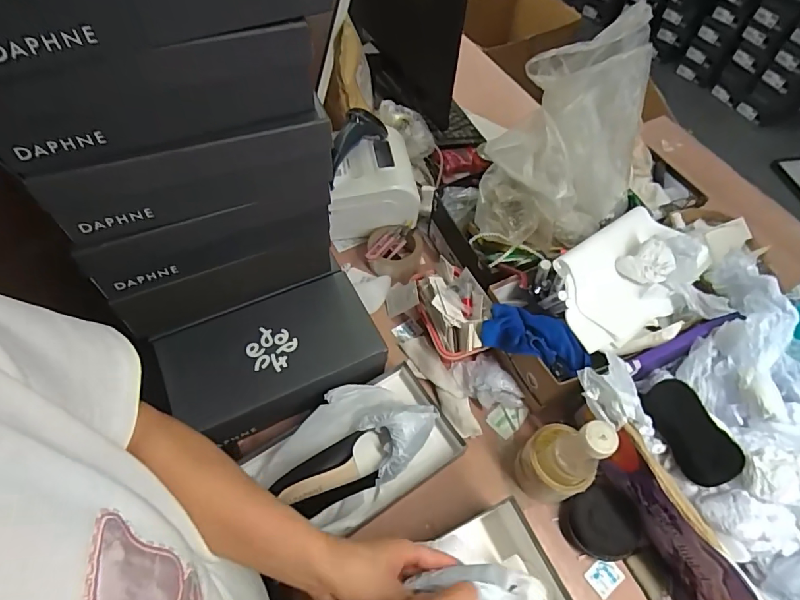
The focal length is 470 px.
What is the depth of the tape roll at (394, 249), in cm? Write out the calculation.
Edge pixels: (366, 253), (422, 253)
True size ≈ 10.3 cm
Size in pixels = 422 − 366 = 56 px
Depth = focal length × true size / size in pixels = 470 × 10.3 / 56 = 86.4 cm
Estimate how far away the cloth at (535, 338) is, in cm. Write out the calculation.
Edge pixels: (481, 324), (590, 354)
True size ≈ 16.8 cm
Size in pixels = √((590 − 481)² + (354 − 324)²) = 113 px
Depth = focal length × true size / size in pixels = 470 × 16.8 / 113 = 69.9 cm
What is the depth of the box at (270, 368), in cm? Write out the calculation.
Edge pixels: (170, 407), (376, 328)
True size ≈ 32.9 cm
Size in pixels = √((376 − 170)² + (407 − 328)²) = 221 px
Depth = focal length × true size / size in pixels = 470 × 32.9 / 221 = 70.0 cm
